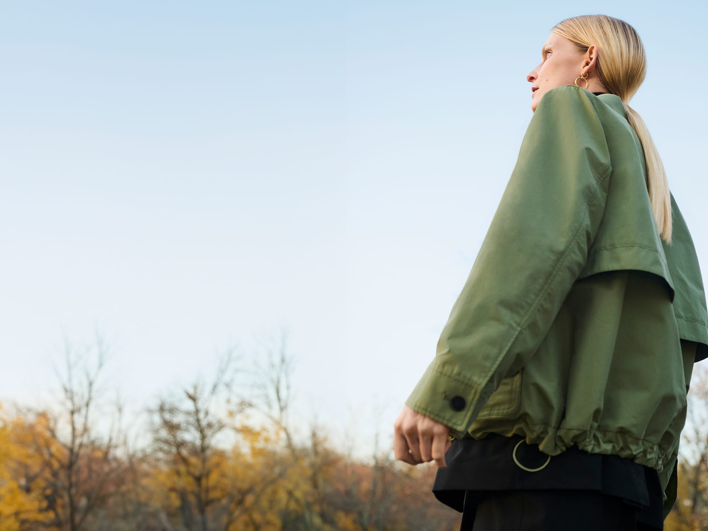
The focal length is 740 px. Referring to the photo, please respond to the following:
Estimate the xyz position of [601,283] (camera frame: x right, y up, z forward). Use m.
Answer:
(0.49, -0.04, 1.43)

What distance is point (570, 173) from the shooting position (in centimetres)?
142

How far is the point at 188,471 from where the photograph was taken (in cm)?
2939

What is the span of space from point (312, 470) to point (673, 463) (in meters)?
29.0

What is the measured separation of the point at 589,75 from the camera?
1870mm

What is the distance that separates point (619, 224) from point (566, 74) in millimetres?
612

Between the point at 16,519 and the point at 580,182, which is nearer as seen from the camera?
the point at 580,182

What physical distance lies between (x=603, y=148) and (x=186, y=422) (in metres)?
29.4

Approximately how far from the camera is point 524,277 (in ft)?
4.29

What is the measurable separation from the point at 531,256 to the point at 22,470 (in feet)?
116

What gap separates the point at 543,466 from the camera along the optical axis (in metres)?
1.34

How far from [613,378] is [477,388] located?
13.7 inches

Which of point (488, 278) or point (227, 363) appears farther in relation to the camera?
point (227, 363)

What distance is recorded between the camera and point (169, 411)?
29.5 metres

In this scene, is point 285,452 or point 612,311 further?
point 285,452

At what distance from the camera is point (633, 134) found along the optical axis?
5.06ft

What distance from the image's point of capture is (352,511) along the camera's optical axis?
28.9 metres

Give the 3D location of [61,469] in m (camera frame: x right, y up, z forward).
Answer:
(-11.53, -8.10, 30.78)

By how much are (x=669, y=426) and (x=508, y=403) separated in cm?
39

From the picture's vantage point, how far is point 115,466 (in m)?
31.4

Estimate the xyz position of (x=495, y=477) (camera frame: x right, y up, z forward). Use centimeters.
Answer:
(26, -39, 137)
